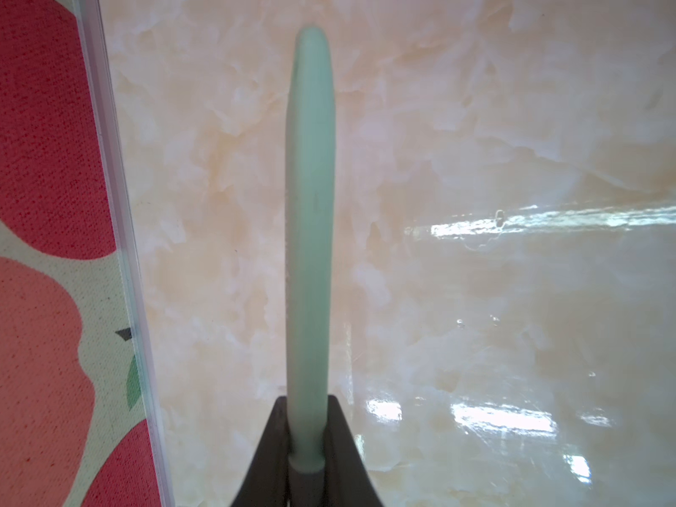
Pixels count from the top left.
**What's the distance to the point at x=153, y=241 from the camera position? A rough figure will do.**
About 18 centimeters

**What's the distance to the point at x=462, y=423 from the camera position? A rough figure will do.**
About 16 centimeters

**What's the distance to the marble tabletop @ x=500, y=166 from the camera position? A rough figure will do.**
About 14 centimeters

